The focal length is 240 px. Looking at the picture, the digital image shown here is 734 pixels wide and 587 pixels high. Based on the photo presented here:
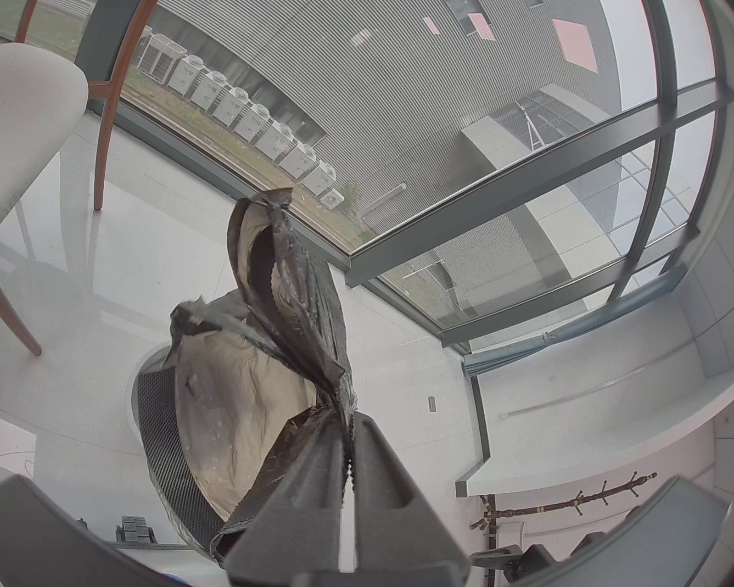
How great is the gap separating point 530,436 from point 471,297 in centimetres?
196.8

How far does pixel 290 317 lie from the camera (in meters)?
0.074

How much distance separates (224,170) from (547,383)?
3382mm

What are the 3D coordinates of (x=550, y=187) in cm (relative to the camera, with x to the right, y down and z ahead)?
(75.6, -42.8, 79.9)

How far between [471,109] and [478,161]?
0.232 meters

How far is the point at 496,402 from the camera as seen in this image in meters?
2.534

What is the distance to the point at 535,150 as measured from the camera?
2.706 ft

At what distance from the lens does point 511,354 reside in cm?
239.9

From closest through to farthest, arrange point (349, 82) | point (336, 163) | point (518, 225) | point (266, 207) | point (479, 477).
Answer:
point (266, 207), point (349, 82), point (336, 163), point (518, 225), point (479, 477)

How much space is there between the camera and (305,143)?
30.27 inches

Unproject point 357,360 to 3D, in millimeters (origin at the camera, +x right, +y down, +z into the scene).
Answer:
(-42, 315, 1103)

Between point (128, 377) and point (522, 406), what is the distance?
3.288 m

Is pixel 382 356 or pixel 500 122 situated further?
pixel 382 356

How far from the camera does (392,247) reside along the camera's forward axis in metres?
1.143

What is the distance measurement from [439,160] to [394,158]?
0.187 m

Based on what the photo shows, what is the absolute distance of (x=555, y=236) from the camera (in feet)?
4.058

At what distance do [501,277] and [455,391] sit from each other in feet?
4.043

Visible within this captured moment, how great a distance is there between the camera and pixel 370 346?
1.247 meters

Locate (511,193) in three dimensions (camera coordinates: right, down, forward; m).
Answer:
(0.593, -0.400, 0.858)

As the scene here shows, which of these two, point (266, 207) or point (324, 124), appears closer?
point (266, 207)

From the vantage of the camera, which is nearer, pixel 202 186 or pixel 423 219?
pixel 202 186

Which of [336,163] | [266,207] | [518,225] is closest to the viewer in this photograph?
[266,207]

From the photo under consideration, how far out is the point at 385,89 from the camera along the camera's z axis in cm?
63.7
